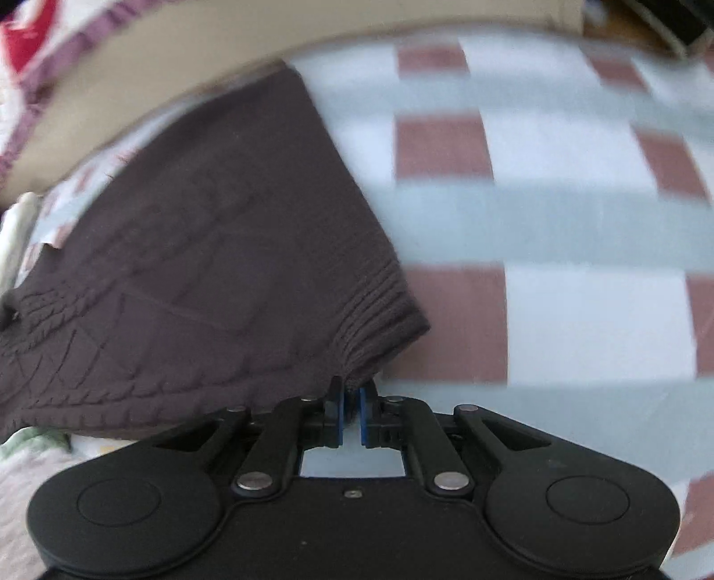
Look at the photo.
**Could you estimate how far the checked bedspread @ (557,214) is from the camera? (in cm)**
17.6 centimetres

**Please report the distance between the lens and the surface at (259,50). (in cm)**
32.6 centimetres

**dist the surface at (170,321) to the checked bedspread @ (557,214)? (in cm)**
26.3 centimetres

